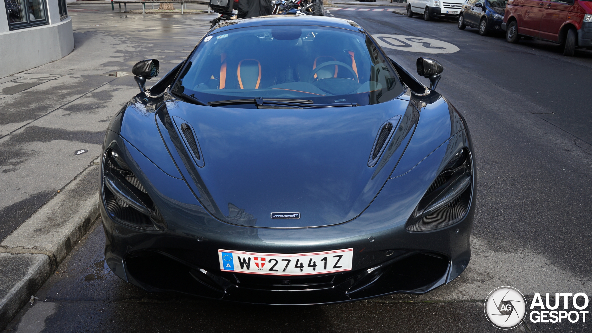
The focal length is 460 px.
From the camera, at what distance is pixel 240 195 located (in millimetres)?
2000

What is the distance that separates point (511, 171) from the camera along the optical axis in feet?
13.8

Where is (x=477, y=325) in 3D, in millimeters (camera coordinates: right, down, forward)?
(872, 762, 2207)

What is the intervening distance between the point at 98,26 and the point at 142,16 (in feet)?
20.0

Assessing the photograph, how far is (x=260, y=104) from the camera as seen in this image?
9.05 ft

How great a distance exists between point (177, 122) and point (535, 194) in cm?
289

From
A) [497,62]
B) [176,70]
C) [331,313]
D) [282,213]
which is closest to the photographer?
[282,213]

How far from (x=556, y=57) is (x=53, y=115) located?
1142cm

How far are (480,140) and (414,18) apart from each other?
66.0 ft

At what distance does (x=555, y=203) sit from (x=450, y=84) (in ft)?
16.1

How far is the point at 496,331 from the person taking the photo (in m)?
2.16

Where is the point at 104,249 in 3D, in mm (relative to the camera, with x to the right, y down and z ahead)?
(-1056, 456, 2535)

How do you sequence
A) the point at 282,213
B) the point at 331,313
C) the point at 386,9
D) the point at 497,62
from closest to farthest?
the point at 282,213, the point at 331,313, the point at 497,62, the point at 386,9

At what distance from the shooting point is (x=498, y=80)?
8508mm

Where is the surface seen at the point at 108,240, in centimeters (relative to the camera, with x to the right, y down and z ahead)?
(-90, 36, 220)

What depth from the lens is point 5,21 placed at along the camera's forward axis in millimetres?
7859

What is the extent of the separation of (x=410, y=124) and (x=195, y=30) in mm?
15227

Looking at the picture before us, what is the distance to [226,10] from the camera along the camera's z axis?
8.98 meters

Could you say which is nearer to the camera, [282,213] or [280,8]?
[282,213]

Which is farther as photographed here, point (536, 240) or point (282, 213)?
point (536, 240)

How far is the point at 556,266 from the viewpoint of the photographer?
2.70 m

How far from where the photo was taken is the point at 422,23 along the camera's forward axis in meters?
20.4
